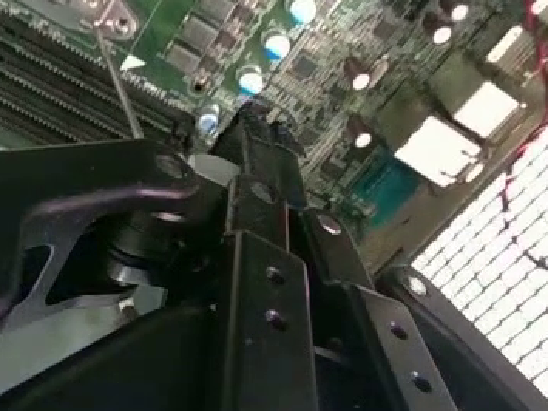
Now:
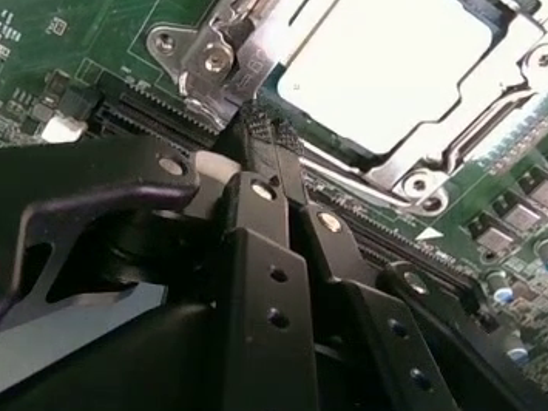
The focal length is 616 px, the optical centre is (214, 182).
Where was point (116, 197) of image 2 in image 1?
on the gripper
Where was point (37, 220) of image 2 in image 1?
on the gripper
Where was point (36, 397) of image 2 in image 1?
on the gripper
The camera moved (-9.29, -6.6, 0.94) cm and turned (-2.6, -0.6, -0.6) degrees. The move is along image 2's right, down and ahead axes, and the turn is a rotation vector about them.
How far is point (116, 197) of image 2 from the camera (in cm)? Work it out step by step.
In image 1: it moves with the camera, so can't triangulate
Depth by eye ≈ 9.7 cm
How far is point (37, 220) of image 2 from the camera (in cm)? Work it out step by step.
In image 1: it moves with the camera, so can't triangulate
Depth by eye ≈ 8.4 cm
